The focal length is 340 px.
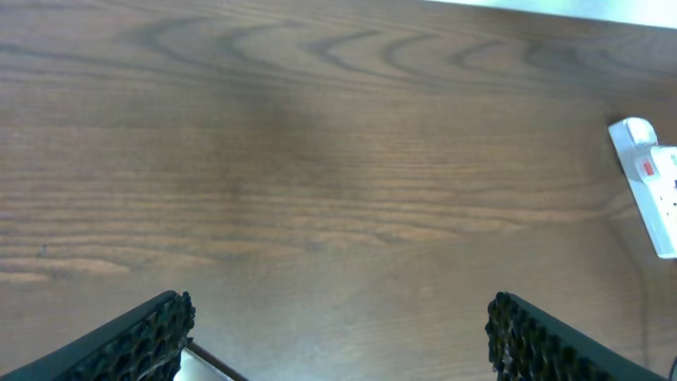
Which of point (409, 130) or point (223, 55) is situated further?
point (409, 130)

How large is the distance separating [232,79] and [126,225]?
188 mm

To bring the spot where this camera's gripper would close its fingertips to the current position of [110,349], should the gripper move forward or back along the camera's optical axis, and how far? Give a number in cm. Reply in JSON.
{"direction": "back", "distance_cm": 2.9}

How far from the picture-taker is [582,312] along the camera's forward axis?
0.416 meters

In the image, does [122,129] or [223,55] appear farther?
[223,55]

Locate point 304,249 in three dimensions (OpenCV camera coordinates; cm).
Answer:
(-3.8, 5.9, 35.1)

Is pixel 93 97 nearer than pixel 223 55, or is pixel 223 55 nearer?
pixel 93 97

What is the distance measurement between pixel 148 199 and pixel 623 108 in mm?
696

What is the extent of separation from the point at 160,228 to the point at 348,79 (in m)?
0.270

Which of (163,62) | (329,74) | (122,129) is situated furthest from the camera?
(329,74)

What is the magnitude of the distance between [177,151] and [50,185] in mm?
110

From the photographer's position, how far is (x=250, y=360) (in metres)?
0.309

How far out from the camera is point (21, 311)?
276 millimetres

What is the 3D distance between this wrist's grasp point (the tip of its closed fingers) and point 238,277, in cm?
25.5

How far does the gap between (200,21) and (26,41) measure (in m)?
0.167

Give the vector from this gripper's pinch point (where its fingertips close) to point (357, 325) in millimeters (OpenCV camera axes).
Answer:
(16, 100, 247)

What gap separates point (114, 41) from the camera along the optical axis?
36.2cm

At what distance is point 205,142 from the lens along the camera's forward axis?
0.356 metres

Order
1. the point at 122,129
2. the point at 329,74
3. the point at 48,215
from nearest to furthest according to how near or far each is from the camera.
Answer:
the point at 48,215, the point at 122,129, the point at 329,74

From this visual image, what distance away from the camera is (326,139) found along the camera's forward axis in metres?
0.394

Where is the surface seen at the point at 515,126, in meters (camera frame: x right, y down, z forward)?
(0.243, -0.090, 0.478)

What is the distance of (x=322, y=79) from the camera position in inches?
16.38

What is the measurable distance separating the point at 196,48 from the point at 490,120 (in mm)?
382

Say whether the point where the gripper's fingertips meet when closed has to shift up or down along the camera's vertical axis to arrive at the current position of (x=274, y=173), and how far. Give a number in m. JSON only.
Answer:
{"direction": "up", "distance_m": 0.053}

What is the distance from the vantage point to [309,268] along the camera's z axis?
347 millimetres

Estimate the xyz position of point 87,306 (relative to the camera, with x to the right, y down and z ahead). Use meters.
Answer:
(-0.215, 0.098, 0.288)

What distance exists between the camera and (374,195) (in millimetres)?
390
